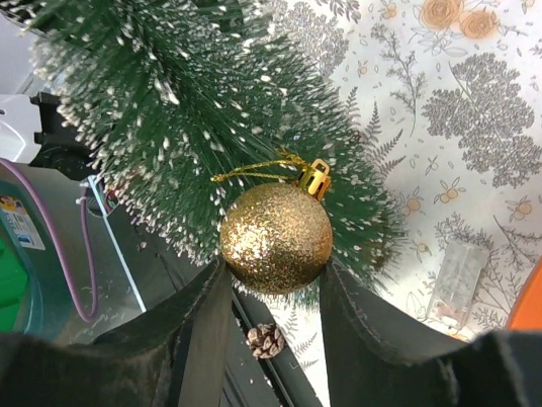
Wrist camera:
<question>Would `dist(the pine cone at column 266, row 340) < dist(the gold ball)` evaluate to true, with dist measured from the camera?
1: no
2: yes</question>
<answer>1</answer>
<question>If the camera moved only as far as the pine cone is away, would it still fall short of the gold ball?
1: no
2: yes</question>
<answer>1</answer>
